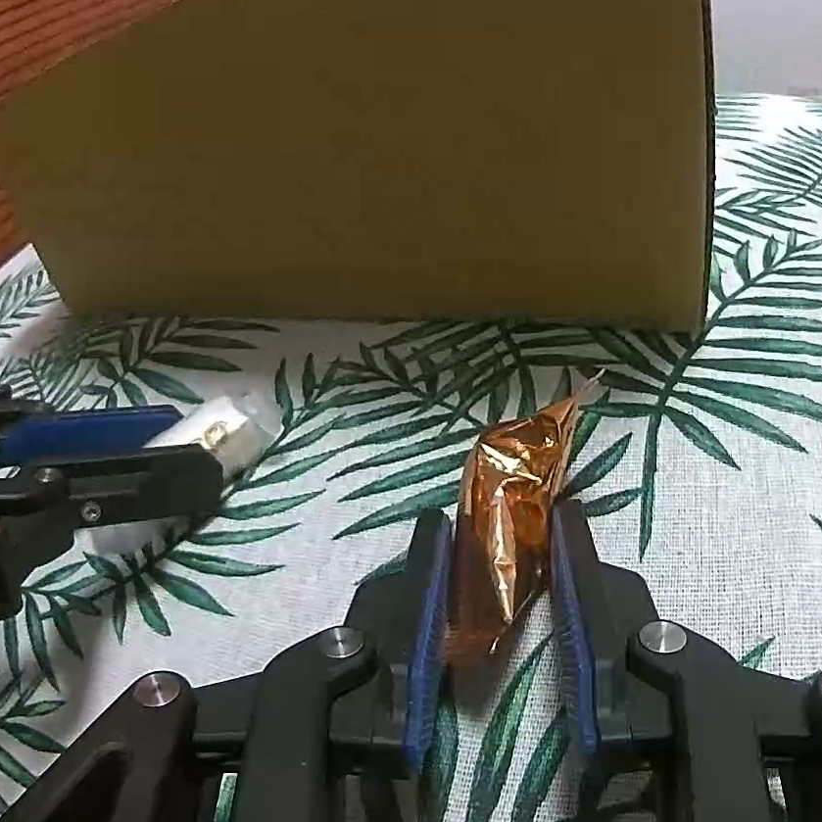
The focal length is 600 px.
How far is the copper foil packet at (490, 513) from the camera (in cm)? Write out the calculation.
True size ~ 1.8 cm
Edges: (459, 505), (548, 529)
Size in the image = sqrt((548 - 459)**2 + (529 - 505)**2) = 92 px
Distance = focal length * true size / size in the image = 600 * 1.8 / 92 = 11.7 cm
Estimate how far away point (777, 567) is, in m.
0.113
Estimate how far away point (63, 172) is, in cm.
19.0
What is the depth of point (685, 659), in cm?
7.4
